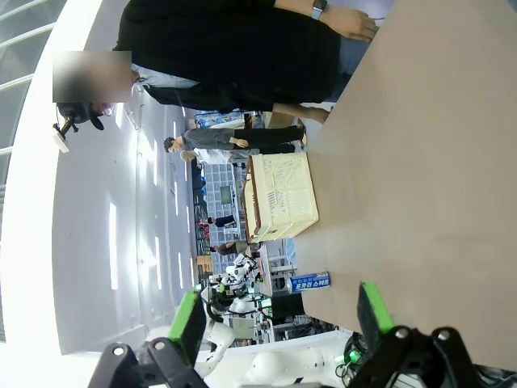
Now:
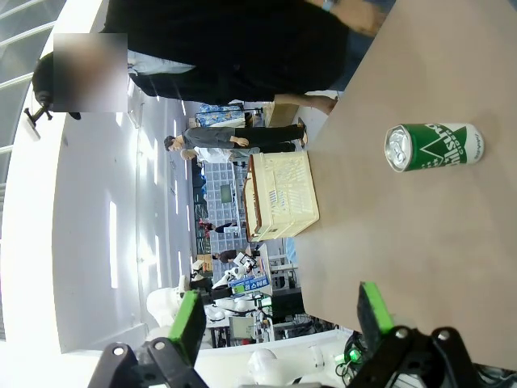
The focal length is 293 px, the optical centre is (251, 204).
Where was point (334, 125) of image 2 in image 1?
[332, 128]
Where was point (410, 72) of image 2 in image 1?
[408, 74]
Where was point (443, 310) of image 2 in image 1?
[441, 310]
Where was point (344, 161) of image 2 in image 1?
[343, 162]
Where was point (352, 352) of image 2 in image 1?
[352, 353]
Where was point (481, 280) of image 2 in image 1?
[478, 281]
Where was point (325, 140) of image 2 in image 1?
[324, 141]
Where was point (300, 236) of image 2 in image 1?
[300, 237]
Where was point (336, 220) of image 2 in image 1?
[335, 221]
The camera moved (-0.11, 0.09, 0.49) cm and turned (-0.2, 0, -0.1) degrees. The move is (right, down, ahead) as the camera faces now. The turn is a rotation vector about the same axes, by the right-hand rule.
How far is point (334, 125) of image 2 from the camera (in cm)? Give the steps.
In image 1: (332, 128)
Lens distortion: too large to triangulate
Depth ~ 82.8 cm
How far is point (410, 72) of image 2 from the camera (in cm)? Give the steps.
In image 1: (408, 74)
Lens distortion: too large to triangulate
Depth ~ 41.6 cm
